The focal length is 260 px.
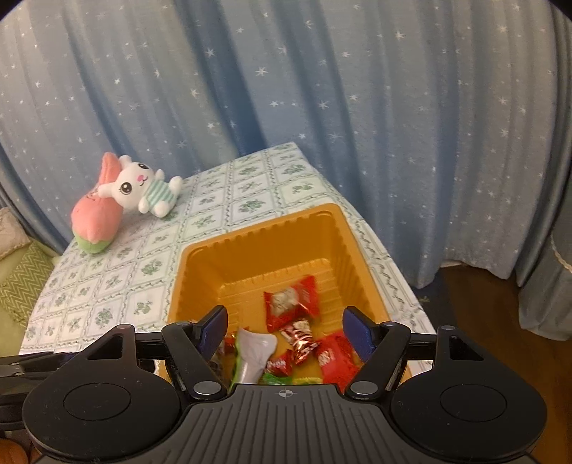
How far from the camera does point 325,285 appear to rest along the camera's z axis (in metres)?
0.324

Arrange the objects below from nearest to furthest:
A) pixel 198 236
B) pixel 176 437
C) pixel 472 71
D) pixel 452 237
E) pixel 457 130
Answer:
pixel 176 437, pixel 198 236, pixel 472 71, pixel 457 130, pixel 452 237

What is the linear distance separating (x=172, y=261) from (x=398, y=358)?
0.435 metres

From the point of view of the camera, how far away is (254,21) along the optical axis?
50.1 centimetres

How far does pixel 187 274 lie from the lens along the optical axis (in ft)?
1.051

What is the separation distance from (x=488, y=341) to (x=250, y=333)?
1074 mm

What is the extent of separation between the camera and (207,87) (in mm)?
584

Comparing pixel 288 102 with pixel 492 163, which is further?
pixel 492 163

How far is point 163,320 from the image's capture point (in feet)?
1.150

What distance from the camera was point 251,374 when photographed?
24.2cm

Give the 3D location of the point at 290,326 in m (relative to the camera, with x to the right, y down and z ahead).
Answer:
(0.006, 0.086, 0.280)

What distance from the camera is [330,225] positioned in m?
0.328

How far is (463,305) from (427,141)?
755 millimetres

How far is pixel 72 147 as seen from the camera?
741mm

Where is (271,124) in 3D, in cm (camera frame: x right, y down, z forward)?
(-3.8, -35.8, 72.2)

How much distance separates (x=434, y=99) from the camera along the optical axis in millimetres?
552

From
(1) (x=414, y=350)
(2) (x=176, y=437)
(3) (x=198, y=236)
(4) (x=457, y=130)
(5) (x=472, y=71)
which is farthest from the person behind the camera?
(4) (x=457, y=130)

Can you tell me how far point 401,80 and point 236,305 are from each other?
2.209 feet

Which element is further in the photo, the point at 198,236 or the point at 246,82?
the point at 246,82

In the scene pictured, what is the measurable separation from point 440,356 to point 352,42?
740 mm

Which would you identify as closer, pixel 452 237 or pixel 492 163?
pixel 492 163

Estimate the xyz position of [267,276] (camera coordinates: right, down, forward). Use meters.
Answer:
(-0.023, 0.039, 0.361)

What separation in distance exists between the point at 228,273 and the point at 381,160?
627mm
